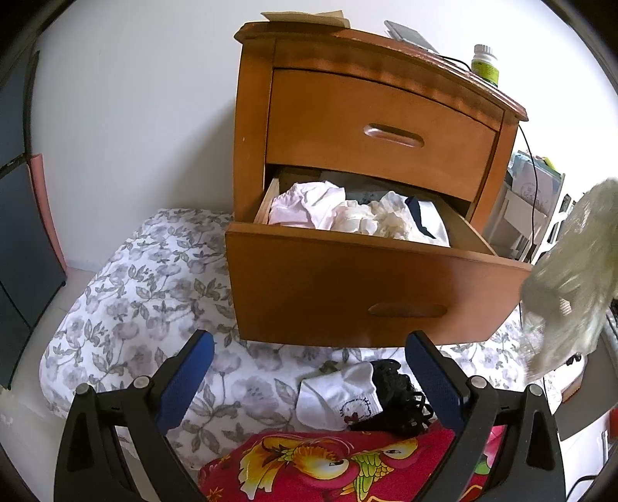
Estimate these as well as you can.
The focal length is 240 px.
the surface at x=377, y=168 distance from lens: 34 cm
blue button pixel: not in the image
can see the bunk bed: 0
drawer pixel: x=347, y=286
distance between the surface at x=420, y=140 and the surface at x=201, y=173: 67 cm
